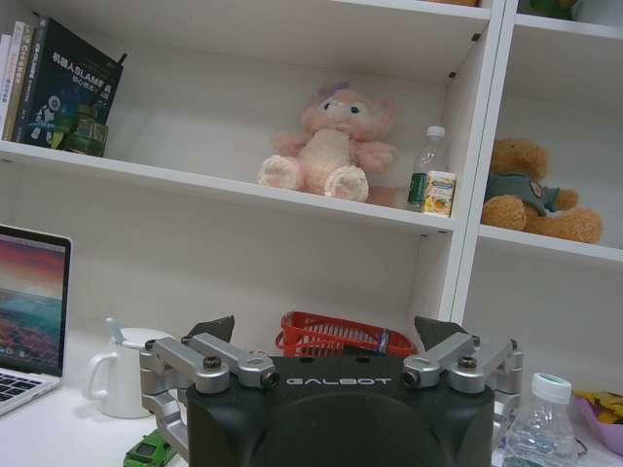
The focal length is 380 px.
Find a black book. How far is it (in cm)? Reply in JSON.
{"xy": [70, 72], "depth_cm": 78.5}
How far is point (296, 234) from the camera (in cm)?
85.8
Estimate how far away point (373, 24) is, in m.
0.675
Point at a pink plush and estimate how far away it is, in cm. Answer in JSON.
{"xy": [325, 161], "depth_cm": 71.7}
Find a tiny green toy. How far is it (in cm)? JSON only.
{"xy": [152, 452], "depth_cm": 39.2}
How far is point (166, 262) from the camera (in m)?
0.878
